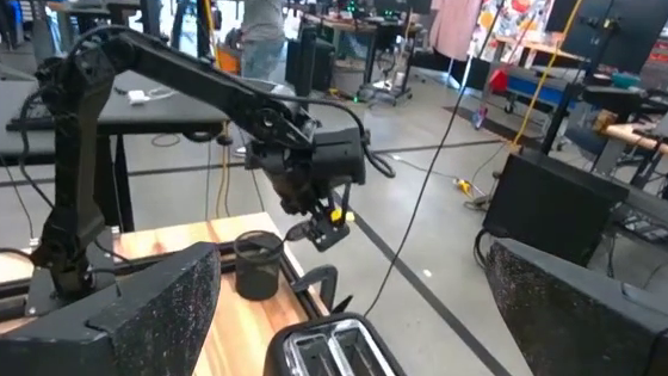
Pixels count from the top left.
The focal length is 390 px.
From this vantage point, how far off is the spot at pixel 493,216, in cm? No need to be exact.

I'd say 244 cm.

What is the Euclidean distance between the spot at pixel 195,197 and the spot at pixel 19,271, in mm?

Roughly 1743 mm.

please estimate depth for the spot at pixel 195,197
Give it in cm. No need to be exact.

Estimated at 238 cm.

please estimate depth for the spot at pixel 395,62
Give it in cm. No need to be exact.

I'd say 468 cm.

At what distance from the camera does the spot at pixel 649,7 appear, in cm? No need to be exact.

Roughly 210 cm.

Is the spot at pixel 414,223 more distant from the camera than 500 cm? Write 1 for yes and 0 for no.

0

